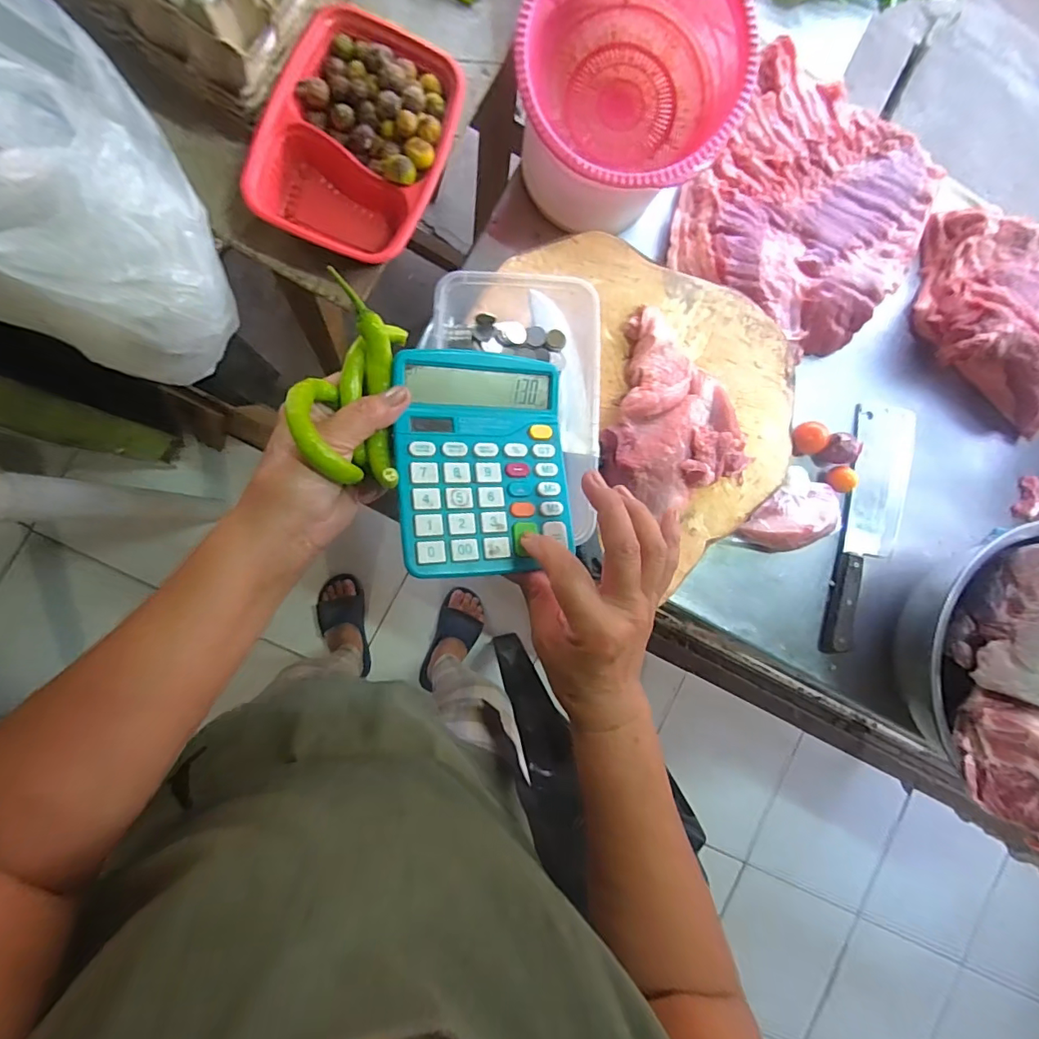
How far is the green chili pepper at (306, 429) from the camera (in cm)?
29.8
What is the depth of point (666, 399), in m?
0.527
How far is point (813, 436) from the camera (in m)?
0.686
